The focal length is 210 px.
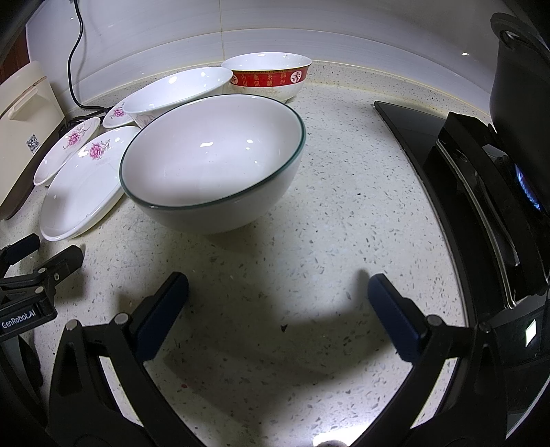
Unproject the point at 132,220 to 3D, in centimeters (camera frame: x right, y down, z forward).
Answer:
(-11.1, 0.2, 13.6)

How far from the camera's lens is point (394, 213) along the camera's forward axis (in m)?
0.135

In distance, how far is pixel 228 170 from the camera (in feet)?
0.502

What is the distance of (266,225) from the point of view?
0.132 m

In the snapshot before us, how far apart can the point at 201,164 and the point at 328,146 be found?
110 millimetres

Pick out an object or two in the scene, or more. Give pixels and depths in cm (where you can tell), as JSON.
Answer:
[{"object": "lit blue flame", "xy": [527, 193]}, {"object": "dark pot", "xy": [519, 69]}, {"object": "red-banded bowl", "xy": [268, 76], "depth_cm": 17.9}, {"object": "black gas stove", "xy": [488, 193]}]

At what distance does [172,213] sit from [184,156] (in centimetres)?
9.3

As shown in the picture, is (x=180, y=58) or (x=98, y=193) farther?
(x=180, y=58)

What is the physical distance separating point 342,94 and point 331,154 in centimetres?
16.2

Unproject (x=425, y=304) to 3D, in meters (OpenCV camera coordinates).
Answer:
(0.088, 0.052, 0.096)

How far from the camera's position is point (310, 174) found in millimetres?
158

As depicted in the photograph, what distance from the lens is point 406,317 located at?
6.5 cm

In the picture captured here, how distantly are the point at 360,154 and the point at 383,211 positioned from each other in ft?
0.209

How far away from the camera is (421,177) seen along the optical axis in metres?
0.154

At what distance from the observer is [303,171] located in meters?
0.160

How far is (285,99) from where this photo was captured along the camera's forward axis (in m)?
0.222

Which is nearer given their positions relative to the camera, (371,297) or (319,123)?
(371,297)

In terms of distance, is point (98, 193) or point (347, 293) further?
point (98, 193)
